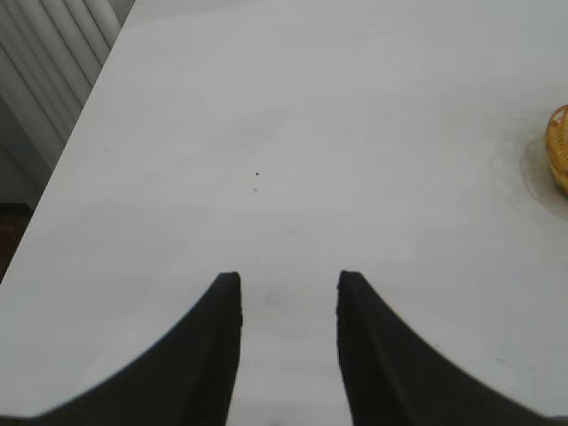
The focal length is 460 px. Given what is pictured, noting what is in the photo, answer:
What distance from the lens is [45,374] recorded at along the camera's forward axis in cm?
35.5

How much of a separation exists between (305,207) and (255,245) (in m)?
0.062

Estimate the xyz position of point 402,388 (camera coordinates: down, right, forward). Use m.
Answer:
(0.029, 0.017, 0.071)

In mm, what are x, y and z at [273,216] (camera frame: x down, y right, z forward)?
(15, -15, 430)

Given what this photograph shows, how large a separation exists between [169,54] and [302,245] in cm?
32.2

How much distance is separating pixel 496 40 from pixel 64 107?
706 millimetres

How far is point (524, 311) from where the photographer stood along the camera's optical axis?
0.364 meters

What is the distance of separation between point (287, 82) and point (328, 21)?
5.01 inches

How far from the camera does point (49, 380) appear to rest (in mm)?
353

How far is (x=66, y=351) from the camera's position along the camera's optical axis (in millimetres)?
365

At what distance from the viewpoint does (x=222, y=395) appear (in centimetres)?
9.6

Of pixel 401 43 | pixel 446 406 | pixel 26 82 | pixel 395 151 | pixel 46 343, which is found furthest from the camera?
pixel 26 82

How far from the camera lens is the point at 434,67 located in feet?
1.783

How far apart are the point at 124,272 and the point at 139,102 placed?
218 millimetres

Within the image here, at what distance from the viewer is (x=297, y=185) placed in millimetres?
450

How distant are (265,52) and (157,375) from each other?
0.541 metres

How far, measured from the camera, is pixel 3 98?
2.500ft

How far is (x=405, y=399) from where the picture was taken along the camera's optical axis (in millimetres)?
67

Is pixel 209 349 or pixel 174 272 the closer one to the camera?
pixel 209 349

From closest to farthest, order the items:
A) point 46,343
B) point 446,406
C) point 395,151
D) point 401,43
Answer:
point 446,406 → point 46,343 → point 395,151 → point 401,43

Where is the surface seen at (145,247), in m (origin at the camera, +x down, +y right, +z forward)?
(0.042, -0.131, 0.417)

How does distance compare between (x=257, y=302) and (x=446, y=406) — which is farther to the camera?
(x=257, y=302)

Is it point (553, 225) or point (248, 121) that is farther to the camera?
point (248, 121)
